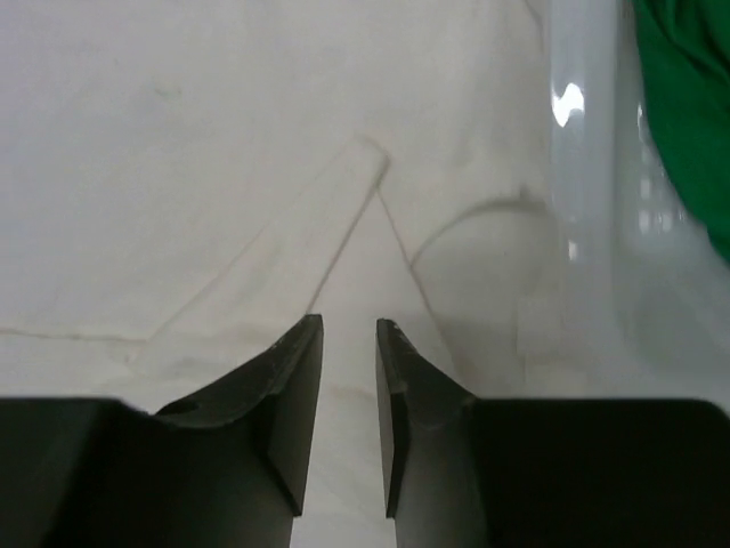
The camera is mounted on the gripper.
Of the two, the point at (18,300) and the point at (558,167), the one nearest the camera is the point at (558,167).
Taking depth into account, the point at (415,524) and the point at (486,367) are 17.7 centimetres apart.
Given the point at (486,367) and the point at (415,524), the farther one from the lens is the point at (486,367).
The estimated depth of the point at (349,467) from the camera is 27.9 centimetres.
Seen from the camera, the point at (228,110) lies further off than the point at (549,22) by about 5.2 centimetres.
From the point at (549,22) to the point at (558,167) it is 6.7 centimetres.
